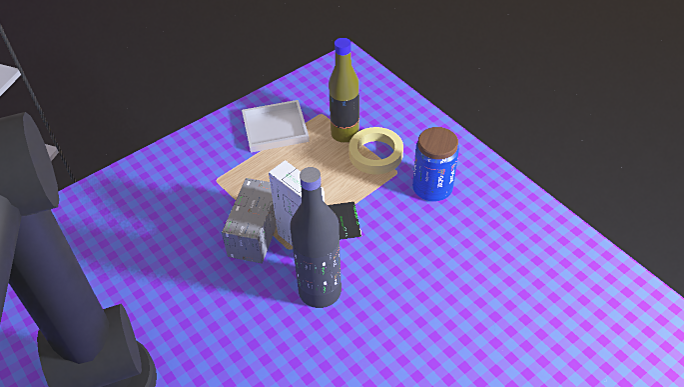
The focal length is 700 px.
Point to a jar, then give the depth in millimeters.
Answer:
[435, 163], 1256 millimeters

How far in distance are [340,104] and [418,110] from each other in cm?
21.8

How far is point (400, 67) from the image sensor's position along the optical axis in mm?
2802

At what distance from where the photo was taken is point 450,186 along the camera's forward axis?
132.4 centimetres

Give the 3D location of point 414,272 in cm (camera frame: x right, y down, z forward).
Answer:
(13.0, 14.0, 123.8)

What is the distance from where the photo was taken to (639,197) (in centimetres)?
233.9

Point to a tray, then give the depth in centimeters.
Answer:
[275,126], 148.3 centimeters

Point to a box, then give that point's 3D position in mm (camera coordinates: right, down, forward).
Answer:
[251, 222], at (-160, 51, 1224)

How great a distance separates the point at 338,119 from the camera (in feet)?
4.609

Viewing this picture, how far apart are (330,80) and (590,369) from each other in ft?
2.287

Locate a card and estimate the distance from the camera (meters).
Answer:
(346, 220), 1.316 meters

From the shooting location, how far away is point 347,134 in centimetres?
143.4

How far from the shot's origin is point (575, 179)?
239.7 centimetres

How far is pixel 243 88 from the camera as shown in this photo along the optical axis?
274.3 cm

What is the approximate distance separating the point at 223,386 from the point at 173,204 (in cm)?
40.5

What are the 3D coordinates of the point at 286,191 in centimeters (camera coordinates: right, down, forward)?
(-9.3, -0.3, 116.0)

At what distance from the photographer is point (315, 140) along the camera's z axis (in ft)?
4.781
